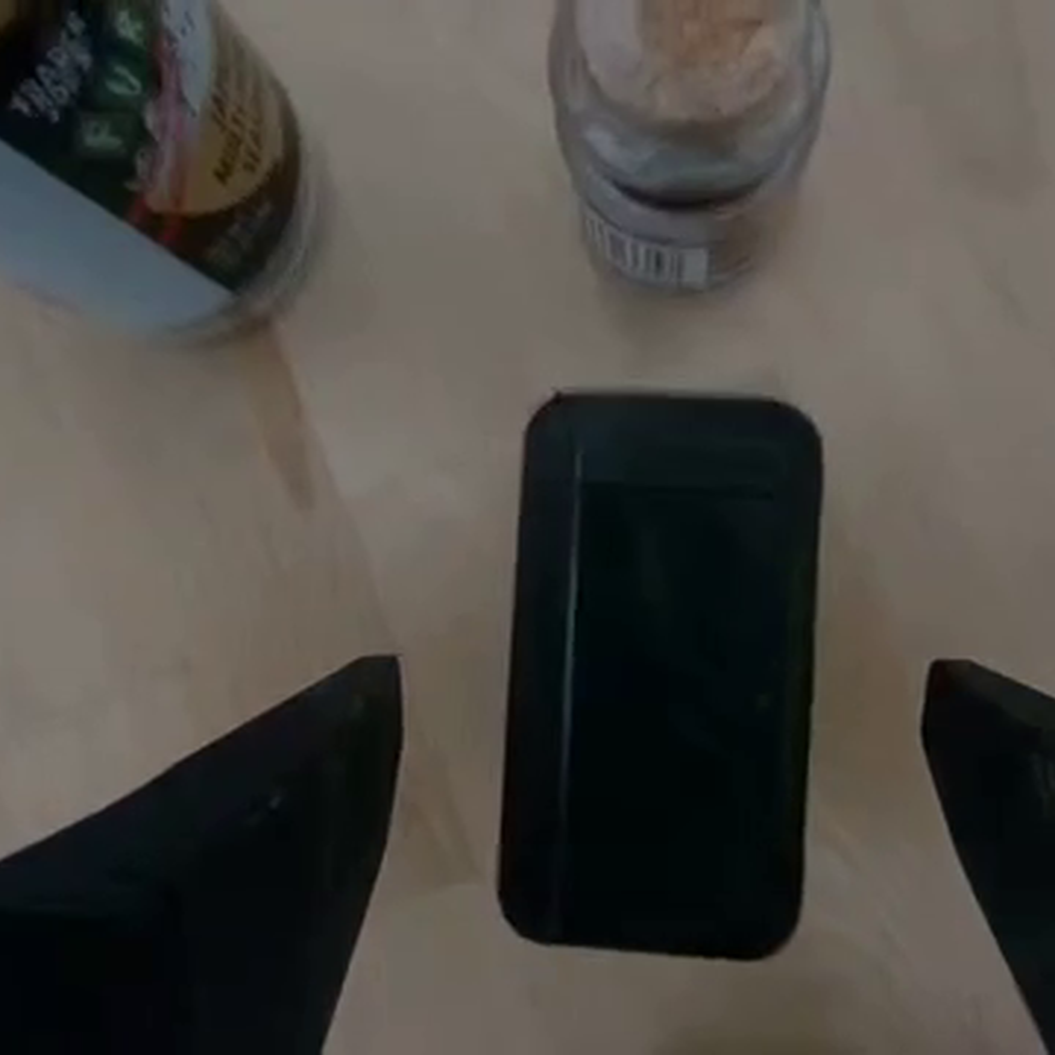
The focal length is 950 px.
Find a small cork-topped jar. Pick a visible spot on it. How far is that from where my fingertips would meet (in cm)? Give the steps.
Where the fingertips would meet: at (668, 703), depth ≈ 11.0 cm
Small cork-topped jar: at (687, 77), depth ≈ 12.5 cm
Forward = object depth − fingertip depth = 12.5 − 11.0 = 1.5 cm
Right of the fingertips ≈ 0.4 cm
Down from the fingertips ≈ -8.0 cm
Total distance = √(forward² + right² + down²) = √(1.5² + 0.4² + (-8.0)²) = 8.1 cm
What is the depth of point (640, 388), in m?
0.183
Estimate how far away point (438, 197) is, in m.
0.188
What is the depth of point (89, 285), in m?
0.144
